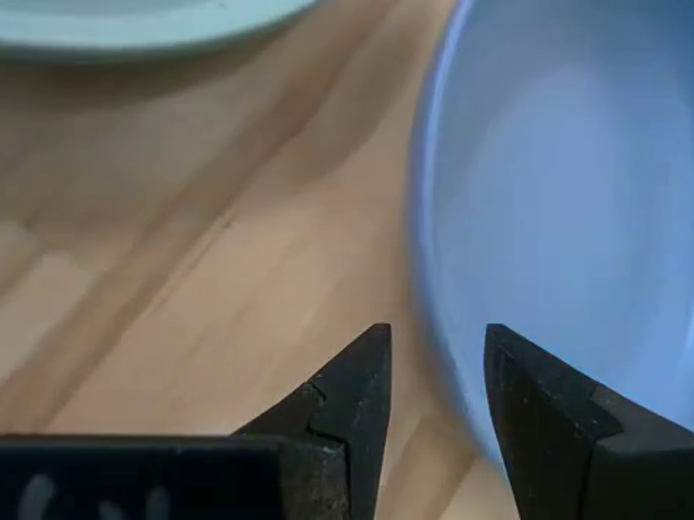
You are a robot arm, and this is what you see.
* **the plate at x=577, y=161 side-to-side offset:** right 0.056 metres
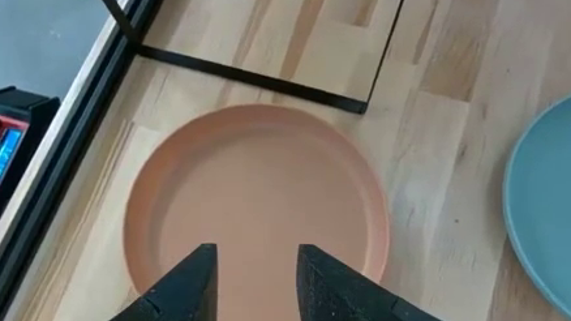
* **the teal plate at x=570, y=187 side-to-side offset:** right 0.226 metres
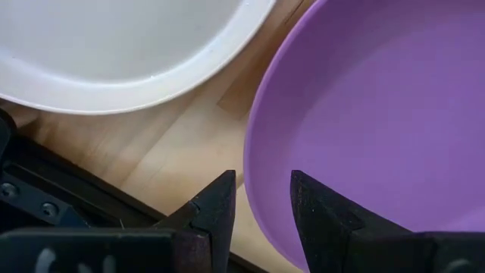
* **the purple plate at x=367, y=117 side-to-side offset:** right 0.060 metres
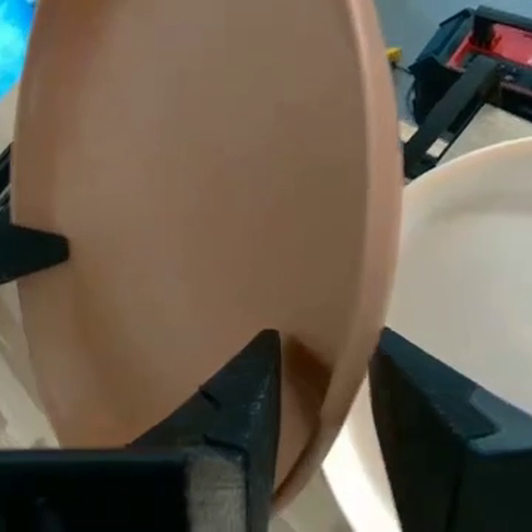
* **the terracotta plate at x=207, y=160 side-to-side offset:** left 0.033 metres
